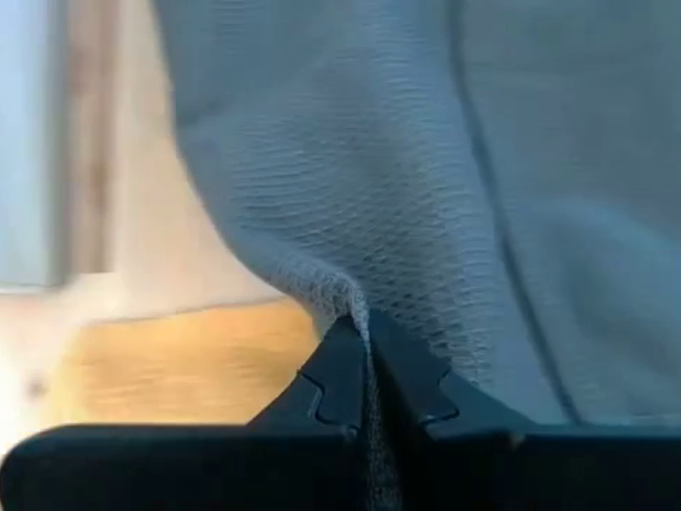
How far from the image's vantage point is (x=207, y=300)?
0.730 feet

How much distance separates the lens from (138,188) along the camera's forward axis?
23.7 centimetres

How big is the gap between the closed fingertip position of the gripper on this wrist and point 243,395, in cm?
10.9

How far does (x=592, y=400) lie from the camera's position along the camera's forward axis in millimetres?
198

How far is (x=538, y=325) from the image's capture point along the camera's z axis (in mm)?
204

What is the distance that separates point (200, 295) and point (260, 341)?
0.041 m

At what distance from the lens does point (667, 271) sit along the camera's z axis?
204 millimetres

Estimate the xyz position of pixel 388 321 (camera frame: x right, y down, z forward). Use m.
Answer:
(0.010, 0.015, 0.103)

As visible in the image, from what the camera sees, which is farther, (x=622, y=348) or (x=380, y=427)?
(x=622, y=348)

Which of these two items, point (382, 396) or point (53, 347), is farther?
point (53, 347)

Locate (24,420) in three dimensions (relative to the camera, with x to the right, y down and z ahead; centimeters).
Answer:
(-16.1, 8.4, 22.3)

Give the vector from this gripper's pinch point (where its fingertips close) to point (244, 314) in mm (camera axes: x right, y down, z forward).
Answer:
(-50, 8, 106)

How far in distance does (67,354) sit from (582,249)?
24.0 centimetres

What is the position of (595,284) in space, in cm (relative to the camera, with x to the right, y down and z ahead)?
(11.0, 1.3, 20.4)

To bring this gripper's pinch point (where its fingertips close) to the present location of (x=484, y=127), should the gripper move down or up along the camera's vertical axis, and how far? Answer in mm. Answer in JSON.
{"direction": "up", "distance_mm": 80}

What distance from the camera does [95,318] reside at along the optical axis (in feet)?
0.747

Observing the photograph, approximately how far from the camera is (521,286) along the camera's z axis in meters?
0.207

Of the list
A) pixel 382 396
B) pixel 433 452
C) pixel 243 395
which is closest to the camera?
pixel 433 452

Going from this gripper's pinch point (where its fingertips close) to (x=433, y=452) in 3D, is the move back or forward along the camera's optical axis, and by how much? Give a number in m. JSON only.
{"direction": "back", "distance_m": 0.051}

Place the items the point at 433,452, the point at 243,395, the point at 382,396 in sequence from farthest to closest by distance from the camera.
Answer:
the point at 243,395
the point at 382,396
the point at 433,452

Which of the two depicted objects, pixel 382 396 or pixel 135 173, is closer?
pixel 382 396

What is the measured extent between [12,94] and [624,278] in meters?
0.300

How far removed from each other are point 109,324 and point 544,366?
203mm

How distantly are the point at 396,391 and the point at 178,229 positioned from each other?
0.186 m

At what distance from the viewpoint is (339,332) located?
0.094m

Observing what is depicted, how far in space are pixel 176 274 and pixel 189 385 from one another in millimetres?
57

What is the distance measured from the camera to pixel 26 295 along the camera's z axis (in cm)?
23.4
